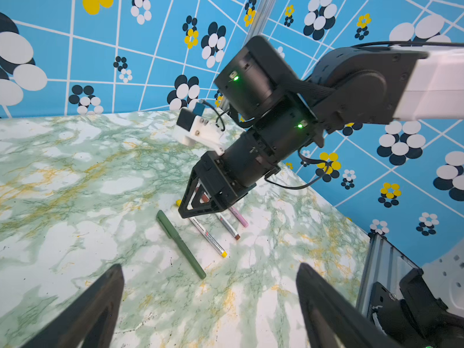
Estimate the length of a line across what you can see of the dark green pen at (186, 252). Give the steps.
Physical size ≈ 13.5 cm
Opposite edges: (157, 213), (204, 277)
Apparent size = √((204 - 157)² + (277 - 213)²) = 79 px
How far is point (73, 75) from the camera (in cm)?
47.4
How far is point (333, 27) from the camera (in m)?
0.601
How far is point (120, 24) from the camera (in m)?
0.478
